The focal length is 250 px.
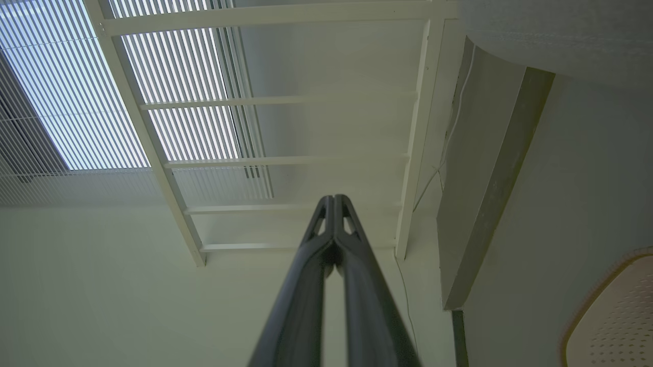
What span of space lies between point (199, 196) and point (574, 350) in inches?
41.50

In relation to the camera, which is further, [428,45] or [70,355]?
[70,355]

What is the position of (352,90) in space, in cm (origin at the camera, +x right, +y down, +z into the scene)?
(9.2, -32.6, 88.2)

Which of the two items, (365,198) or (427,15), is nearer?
(427,15)

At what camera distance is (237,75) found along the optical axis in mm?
727

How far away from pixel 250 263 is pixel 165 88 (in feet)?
2.25

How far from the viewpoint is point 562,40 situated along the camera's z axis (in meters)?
0.16

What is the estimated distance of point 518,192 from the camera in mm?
629

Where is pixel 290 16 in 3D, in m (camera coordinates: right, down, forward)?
(-0.087, -0.393, 0.579)

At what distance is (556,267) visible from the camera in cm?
51.5

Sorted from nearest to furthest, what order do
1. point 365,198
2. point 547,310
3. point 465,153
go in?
point 547,310 → point 465,153 → point 365,198

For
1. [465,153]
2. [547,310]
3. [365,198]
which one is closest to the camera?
[547,310]

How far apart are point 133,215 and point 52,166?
0.46 m

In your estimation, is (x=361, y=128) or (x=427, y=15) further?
(x=361, y=128)

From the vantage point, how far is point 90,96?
91.5cm

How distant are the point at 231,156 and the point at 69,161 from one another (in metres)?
0.85

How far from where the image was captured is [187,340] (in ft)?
3.05

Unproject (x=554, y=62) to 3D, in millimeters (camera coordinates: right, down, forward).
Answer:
(177, -94, 187)

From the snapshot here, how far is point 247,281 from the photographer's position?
981mm

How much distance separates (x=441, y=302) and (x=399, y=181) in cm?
48.9

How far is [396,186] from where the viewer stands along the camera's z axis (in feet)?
3.40

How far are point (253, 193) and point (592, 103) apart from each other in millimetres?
968

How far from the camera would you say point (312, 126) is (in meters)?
0.95
